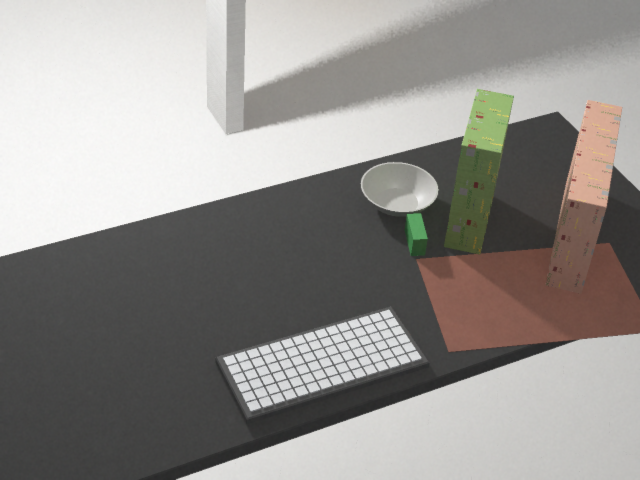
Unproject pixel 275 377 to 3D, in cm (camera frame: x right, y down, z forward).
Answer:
(-6.6, 20.5, 176.6)

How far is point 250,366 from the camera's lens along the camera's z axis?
5.838 feet

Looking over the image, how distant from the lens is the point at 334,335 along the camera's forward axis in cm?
183.7

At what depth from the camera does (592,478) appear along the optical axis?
2.537 m

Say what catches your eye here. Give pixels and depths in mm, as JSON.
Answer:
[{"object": "box", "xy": [478, 170], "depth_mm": 1903}]

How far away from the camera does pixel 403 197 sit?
2114 millimetres

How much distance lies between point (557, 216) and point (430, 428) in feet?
2.313

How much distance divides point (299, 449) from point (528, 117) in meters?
1.419

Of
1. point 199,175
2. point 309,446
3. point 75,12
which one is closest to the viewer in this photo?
point 309,446

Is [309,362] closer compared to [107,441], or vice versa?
[107,441]

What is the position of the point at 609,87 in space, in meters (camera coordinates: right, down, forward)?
(0.892, -0.470, 3.646)

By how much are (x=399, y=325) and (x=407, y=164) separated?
14.94 inches

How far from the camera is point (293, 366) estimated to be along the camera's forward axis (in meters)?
1.788

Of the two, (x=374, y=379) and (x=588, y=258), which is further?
(x=588, y=258)

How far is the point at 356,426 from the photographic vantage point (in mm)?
2604

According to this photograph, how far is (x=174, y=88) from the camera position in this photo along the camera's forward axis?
350.7 cm

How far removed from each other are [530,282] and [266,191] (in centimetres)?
49.3

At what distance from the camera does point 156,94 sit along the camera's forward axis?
347.9 cm
